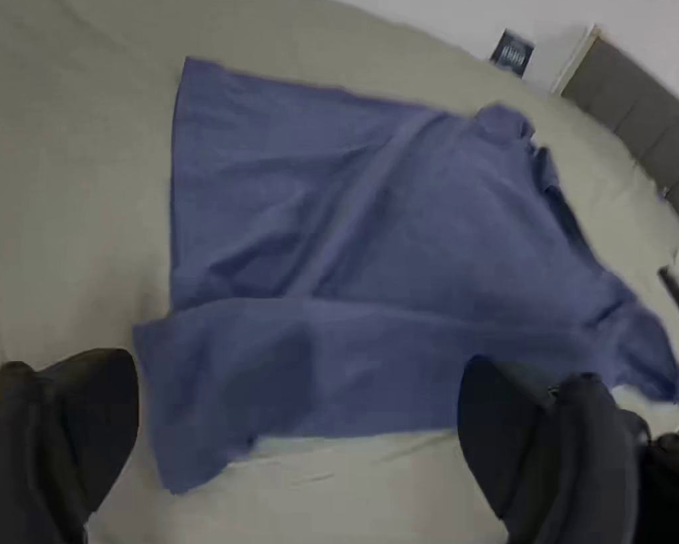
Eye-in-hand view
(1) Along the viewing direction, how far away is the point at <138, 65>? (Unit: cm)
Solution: 33.5cm.
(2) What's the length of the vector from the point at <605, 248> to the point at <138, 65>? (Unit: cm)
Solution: 74.4cm.
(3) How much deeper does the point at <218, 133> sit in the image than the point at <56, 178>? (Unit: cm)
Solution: 9.5cm.
